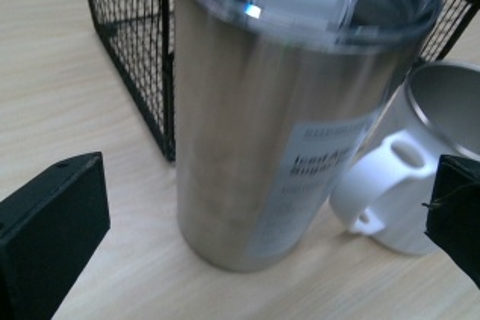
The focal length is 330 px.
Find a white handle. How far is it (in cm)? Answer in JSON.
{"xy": [398, 161], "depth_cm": 15.6}
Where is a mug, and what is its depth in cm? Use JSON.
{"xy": [461, 112], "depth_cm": 19.8}
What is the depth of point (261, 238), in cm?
17.1
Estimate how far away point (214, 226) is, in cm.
17.1
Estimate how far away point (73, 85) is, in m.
0.292
